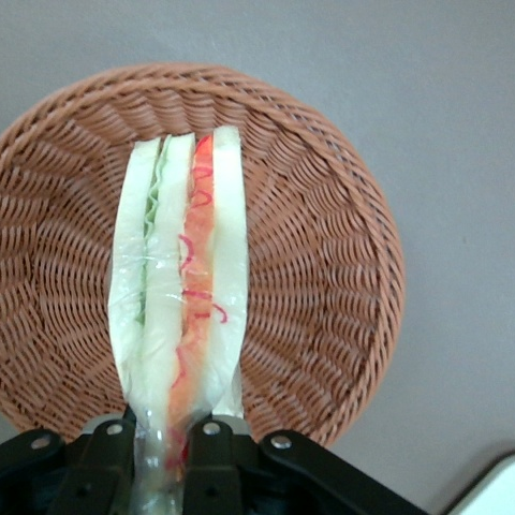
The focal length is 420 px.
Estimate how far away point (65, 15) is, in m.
0.275
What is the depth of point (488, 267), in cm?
31.2
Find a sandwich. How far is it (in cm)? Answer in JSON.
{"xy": [178, 311], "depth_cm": 13.8}
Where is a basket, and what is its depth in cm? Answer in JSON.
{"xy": [21, 268], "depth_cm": 30.3}
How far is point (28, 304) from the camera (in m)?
0.312
